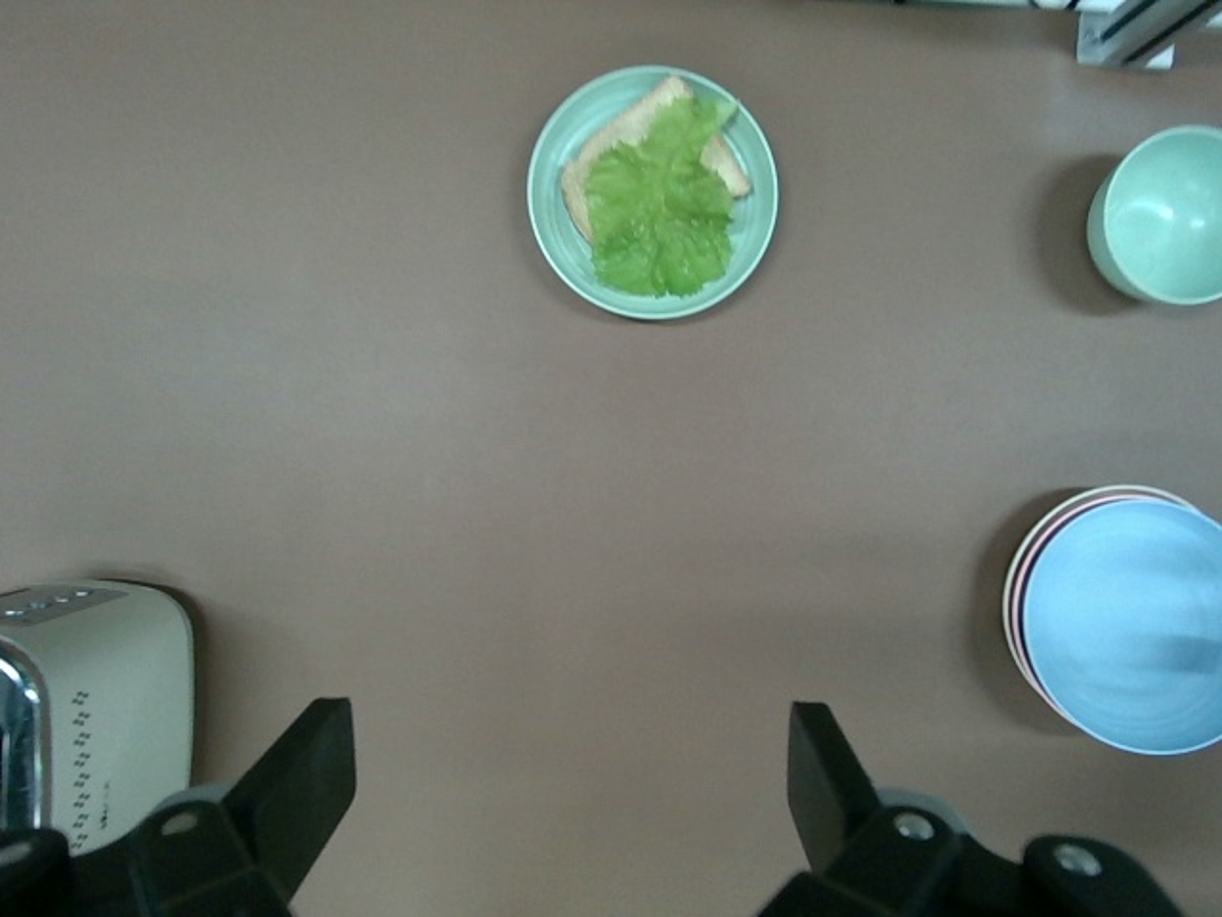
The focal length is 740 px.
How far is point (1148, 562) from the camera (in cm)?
60.2
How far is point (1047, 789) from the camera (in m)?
0.624
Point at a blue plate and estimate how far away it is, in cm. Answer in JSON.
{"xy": [1121, 610], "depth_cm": 60.3}
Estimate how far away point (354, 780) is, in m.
0.151
